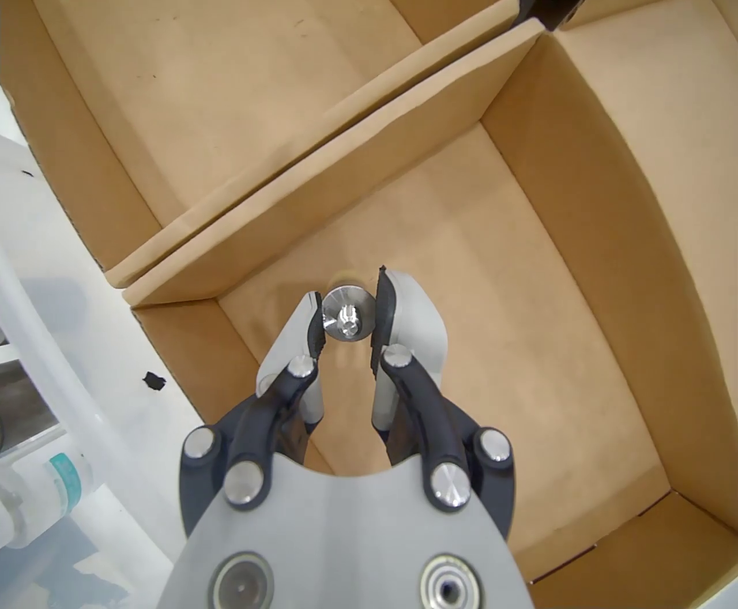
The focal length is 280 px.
please estimate depth for the shared box walls at (322, 169)
Answer in m.
Close to 0.108 metres.

What's farther from the viewpoint: the point at (245, 567) or the point at (451, 190)?
My answer is the point at (451, 190).

What's the distance to the point at (131, 293) from the camera position? Answer in m.
Depth: 0.113 metres.

Estimate the camera's range to the point at (587, 64). Answer in m.
It's about 0.100 metres away.

Is the separation between the point at (224, 25) and the camera under 0.1 metres? (yes/no)
No.

How far does the camera sit from the point at (565, 146)? Answer in m.
Estimated at 0.124 metres.

Estimate depth: the point at (531, 77). Answer in m.
The point at (531, 77) sits about 0.118 metres away.

